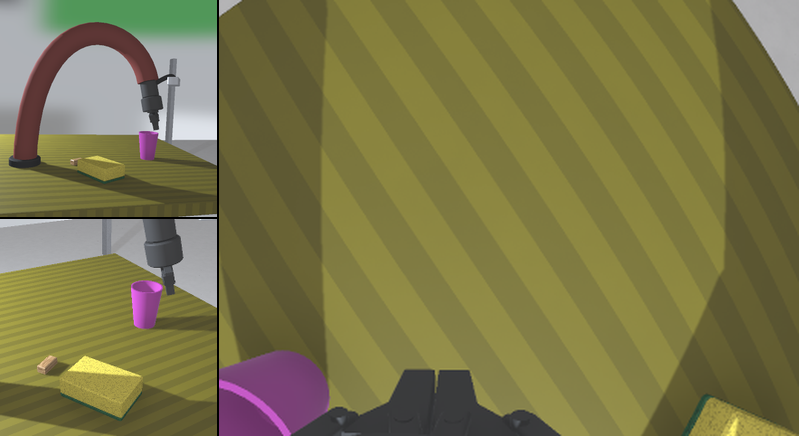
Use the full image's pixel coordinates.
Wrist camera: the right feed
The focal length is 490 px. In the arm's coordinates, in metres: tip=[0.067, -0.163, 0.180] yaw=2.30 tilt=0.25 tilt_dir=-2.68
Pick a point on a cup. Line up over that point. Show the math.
Cup: pixel (230, 425)
Spot straight below the gripper: (438, 322)
Error right in the image ≈ -0.103 m
Error up in the image ≈ -0.048 m
Image right, in the arm's axes = (cos(yaw), sin(yaw)) = (cos(2.30), sin(2.30)) = (-0.666, 0.746)
Image up, in the arm's axes = (-sin(yaw), cos(yaw)) = (-0.746, -0.666)
Move = error right * image right + error up * image up = -0.103 * (-0.666, 0.746) + (-0.048) * (-0.746, -0.666) = (0.104, -0.045) m
New position = tip + move = (0.067, -0.163) + (0.104, -0.045) = (0.171, -0.208) m
Length of the move = sqrt(0.104^2 + (-0.045)^2) = 0.113 m
Lined up already (within 0.02 m)? 0.113 >= 0.02, so no
